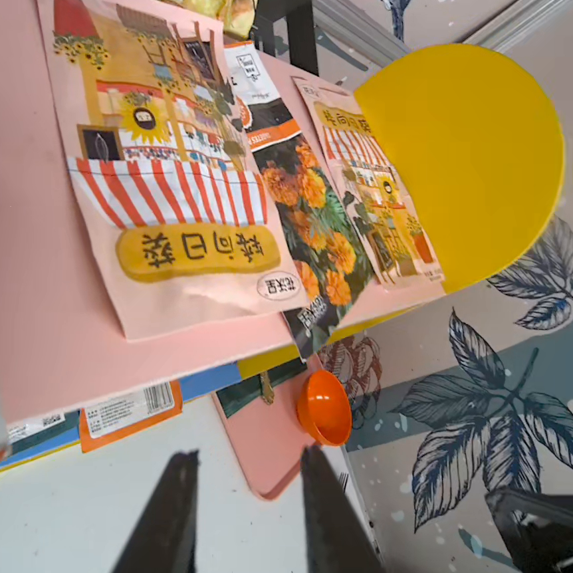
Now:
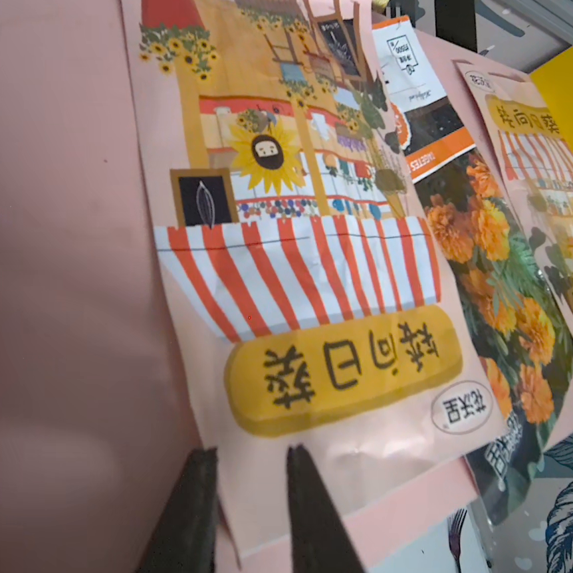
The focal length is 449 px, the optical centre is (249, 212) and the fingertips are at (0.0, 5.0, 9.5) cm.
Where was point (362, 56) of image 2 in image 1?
[216, 67]
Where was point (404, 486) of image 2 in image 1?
[235, 319]
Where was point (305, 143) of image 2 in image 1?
[171, 116]
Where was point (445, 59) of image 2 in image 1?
[284, 74]
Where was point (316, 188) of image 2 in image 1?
[178, 144]
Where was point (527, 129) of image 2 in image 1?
[346, 127]
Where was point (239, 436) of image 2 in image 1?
[125, 280]
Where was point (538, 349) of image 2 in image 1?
[341, 263]
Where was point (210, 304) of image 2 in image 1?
[105, 206]
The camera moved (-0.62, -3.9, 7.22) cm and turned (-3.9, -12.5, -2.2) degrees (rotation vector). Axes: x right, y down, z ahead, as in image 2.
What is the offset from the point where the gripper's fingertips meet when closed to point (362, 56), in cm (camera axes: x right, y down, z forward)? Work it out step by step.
Match in image 1: (216, 67)
Lens distortion: small
Without the rotation = (216, 67) rotated by (3.9, 12.5, 2.2) degrees = (321, 32)
Parallax in x = 321 - 362 = -41 px
Pixels from centre = 321 - 249 = 72 px
Depth = (focal length * move right - pixels from centre * move ahead) / parallax = (449 * (-0.62) - 72 * 7.22) / (-41) = (-278.38 - 519.84) / (-41) = -798.22 / (-41) = 19.5 cm
Right of the camera ~ 4.9 cm
Down from the camera ~ -6.3 cm
From the fingertips = (right, down, depth) - fingertips = (4.9, -6.3, 19.5) - (0.0, 5.0, 9.5) = (4.9, -11.3, 10.0) cm
Would closing now pinch that exact spot? no
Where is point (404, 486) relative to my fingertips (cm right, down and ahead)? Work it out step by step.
Match in image 1: (235, 319)
Lens distortion: small
Without the rotation = (235, 319) rotated by (3.9, 12.5, 2.2) degrees = (330, 290)
Parallax in y = 290 - 486 = -196 px
Pixels from centre = 290 - 212 = 78 px
Depth = (focal length * move down - pixels from centre * move ahead) / parallax = (449 * (-3.9) - 78 * 7.22) / (-196) = (-1751.1 - 563.16) / (-196) = -2314.26 / (-196) = 11.8 cm
Right of the camera ~ 4.1 cm
Down from the camera ~ 6.8 cm
From the fingertips = (right, down, depth) - fingertips = (4.1, 6.8, 11.8) - (0.0, 5.0, 9.5) = (4.1, 1.8, 2.3) cm
Would closing now pinch that exact spot? no
